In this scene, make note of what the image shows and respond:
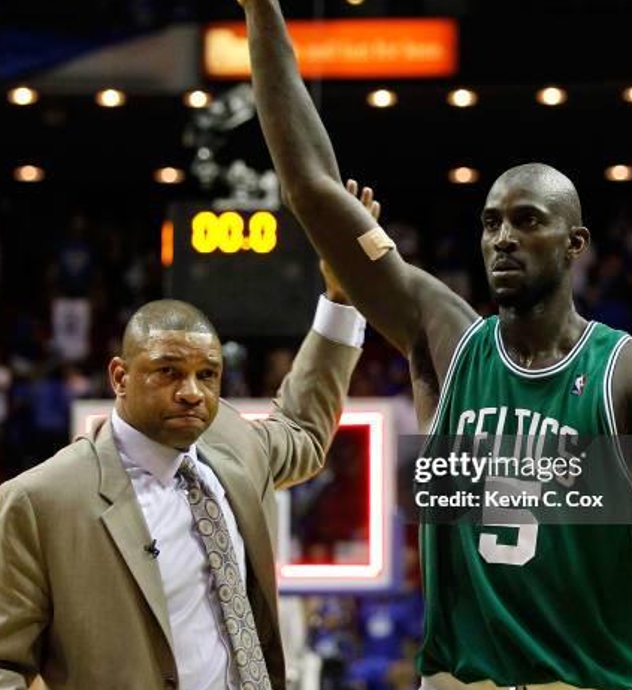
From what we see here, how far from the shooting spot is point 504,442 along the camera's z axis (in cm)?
392

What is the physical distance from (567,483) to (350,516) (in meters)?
4.86

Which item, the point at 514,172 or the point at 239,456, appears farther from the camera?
the point at 239,456

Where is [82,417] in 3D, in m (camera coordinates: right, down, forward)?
(-0.97, 0.30, 7.70)

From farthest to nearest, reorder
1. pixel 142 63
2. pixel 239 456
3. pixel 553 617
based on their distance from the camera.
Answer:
pixel 142 63 > pixel 239 456 > pixel 553 617

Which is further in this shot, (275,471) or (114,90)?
(114,90)

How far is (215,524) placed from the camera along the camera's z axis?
4.46 meters

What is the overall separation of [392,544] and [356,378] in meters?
9.26

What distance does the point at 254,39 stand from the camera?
4337 mm

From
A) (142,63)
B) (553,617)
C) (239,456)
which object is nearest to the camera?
(553,617)

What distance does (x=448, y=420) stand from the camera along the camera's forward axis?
399cm

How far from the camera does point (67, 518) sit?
4.30 meters

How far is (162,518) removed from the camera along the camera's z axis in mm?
4446

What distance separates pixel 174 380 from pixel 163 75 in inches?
523

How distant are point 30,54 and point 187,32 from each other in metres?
1.85

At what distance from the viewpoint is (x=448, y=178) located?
21923mm

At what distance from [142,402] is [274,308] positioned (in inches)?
188

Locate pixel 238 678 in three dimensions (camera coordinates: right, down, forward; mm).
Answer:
(-184, 793, 4411)

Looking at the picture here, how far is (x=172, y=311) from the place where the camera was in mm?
4394

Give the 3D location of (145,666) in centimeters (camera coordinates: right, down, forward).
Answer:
(-39, 74, 427)

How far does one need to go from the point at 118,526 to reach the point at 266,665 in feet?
1.78

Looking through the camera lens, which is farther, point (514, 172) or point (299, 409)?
point (299, 409)

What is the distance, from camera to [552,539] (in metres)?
3.86
